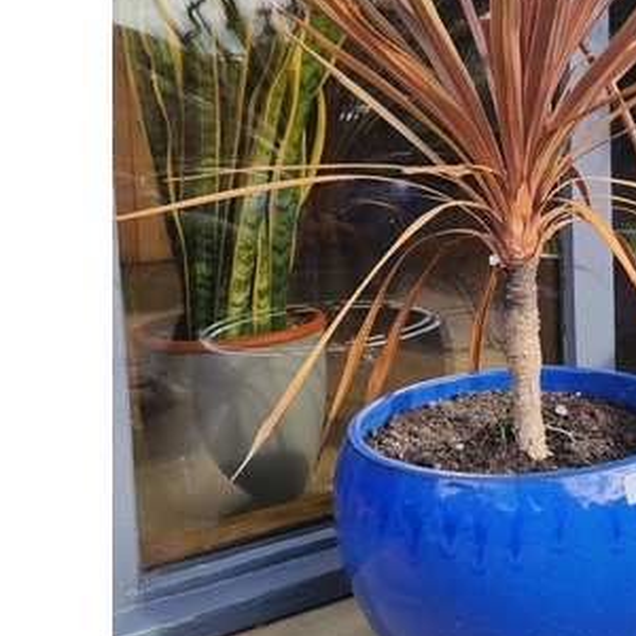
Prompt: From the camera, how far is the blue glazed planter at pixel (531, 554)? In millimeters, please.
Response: Estimated at 1535 mm.

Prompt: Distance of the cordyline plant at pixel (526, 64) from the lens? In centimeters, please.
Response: It's roughly 158.7 cm from the lens.

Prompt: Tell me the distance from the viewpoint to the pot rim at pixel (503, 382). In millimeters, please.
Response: It's about 1910 mm away.

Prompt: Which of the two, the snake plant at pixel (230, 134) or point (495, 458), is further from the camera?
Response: The snake plant at pixel (230, 134) is more distant.

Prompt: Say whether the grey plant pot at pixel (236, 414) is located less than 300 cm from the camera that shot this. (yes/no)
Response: Yes.

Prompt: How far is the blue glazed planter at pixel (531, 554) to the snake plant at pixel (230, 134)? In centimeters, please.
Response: 79.8 cm or so.

